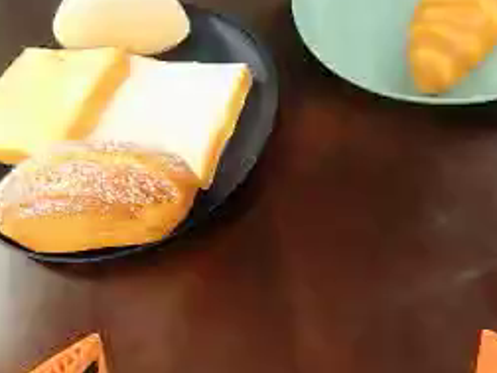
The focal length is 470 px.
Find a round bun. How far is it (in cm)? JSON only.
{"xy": [123, 10], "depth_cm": 37.4}
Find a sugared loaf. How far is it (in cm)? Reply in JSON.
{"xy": [97, 198], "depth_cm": 27.1}
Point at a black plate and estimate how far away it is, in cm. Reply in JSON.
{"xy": [261, 119], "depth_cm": 35.4}
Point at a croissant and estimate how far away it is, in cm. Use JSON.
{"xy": [466, 18], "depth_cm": 32.5}
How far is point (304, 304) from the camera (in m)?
0.293
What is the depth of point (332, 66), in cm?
35.6
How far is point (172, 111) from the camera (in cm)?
35.2
